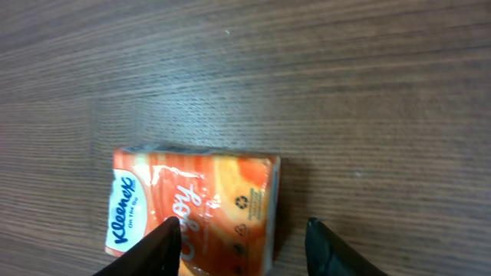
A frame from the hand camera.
Left or right: where is the packet at pixel x=209, y=186 relative to the jaws?
[a] right
[b] left
Answer: [b]
Find how much the packet at pixel x=209, y=186 is above or below the end effector axis, per the wrist camera.
Answer: 16 mm up
